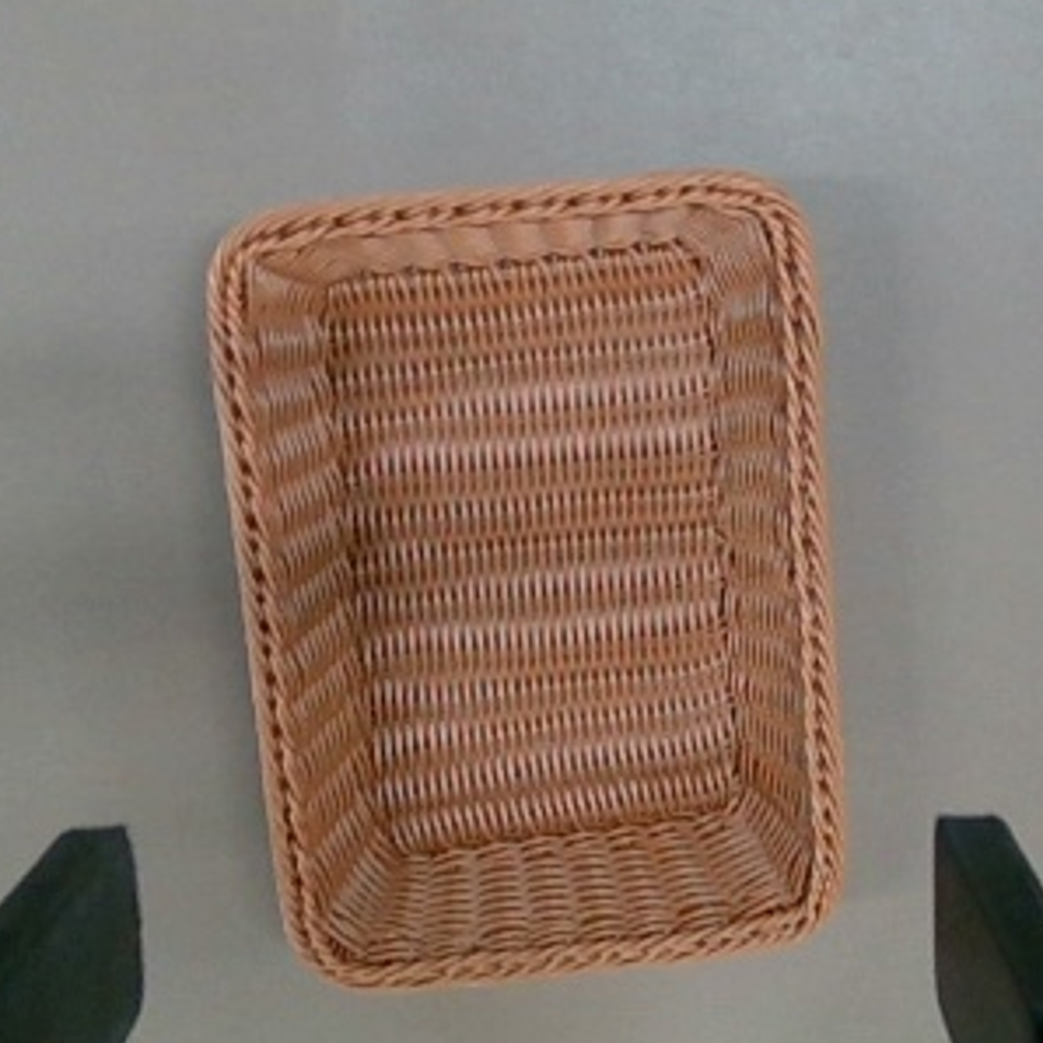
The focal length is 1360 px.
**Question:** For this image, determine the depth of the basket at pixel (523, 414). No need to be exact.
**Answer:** approx. 599 mm

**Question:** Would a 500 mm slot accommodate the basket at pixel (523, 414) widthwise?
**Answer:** yes

